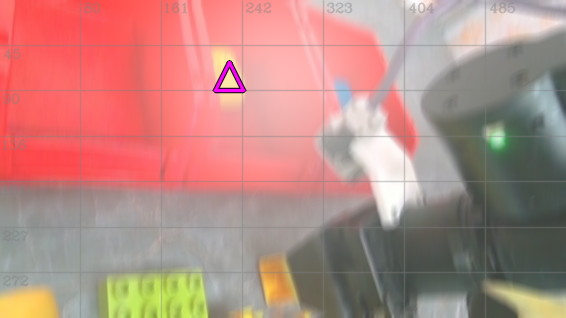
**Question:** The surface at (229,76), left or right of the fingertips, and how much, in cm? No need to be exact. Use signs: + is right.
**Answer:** -3

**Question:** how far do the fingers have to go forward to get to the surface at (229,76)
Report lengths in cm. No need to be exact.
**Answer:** 30

